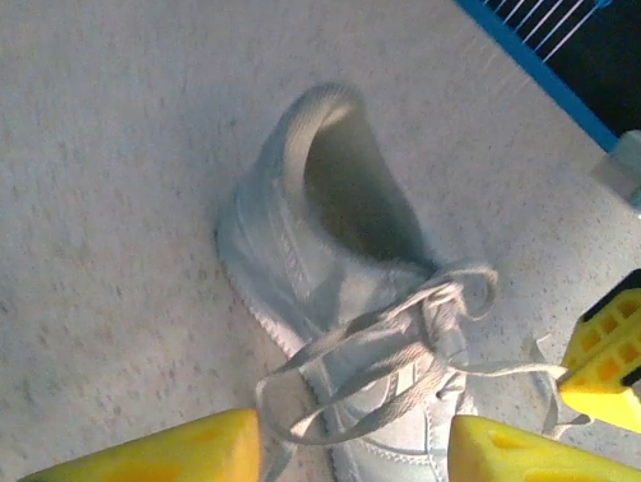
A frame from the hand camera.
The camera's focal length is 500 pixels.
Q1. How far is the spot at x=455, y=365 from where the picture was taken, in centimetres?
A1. 20.4 centimetres

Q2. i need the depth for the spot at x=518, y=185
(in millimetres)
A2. 457 millimetres

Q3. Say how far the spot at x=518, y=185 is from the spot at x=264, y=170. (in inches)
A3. 12.2 inches

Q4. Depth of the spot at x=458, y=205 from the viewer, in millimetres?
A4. 404 millimetres

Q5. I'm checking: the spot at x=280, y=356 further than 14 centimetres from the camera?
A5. yes

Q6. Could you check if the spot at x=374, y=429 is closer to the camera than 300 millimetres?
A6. yes

